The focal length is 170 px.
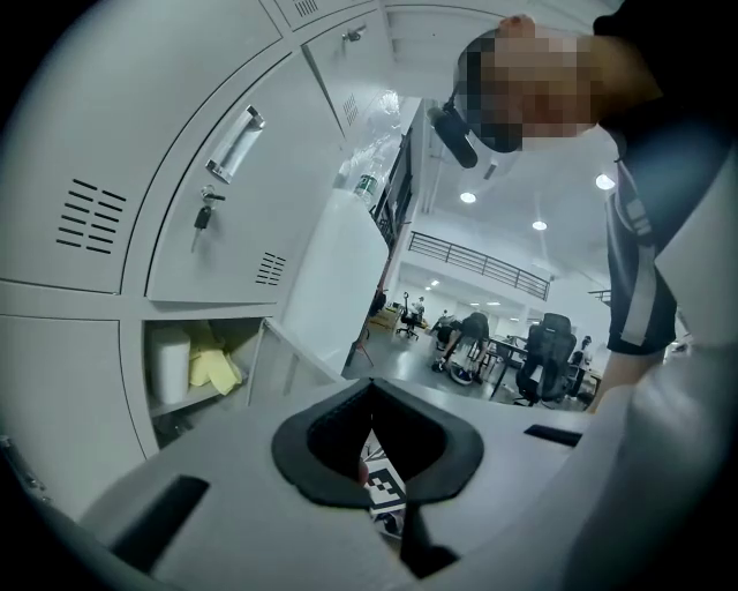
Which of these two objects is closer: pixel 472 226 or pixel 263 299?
pixel 263 299

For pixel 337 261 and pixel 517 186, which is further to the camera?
pixel 517 186

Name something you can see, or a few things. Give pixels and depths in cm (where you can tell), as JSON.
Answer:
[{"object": "yellow cloth", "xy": [216, 367], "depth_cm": 30.3}, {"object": "handle", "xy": [235, 140]}, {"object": "white roll", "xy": [173, 365]}]

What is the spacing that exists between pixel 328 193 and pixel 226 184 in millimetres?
266

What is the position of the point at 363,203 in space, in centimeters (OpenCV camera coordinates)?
(-1.5, -26.0, 46.8)

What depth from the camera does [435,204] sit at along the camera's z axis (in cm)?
511.0

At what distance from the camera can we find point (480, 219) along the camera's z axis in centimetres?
481.9

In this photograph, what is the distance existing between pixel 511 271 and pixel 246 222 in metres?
6.259

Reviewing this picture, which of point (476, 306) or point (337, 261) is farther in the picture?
point (476, 306)

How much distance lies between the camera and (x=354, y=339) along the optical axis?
33.50 inches

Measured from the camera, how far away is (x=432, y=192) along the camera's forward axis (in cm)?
479.7

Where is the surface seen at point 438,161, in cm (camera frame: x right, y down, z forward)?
(180.4, -343.7, 367.4)

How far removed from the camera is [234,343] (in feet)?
1.340

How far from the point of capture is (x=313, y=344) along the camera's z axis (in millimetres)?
496

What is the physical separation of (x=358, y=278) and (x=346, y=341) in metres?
0.297

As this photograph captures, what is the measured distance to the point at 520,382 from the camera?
53.02 inches

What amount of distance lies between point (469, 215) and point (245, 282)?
6335 millimetres

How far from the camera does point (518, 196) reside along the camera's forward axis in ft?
11.443
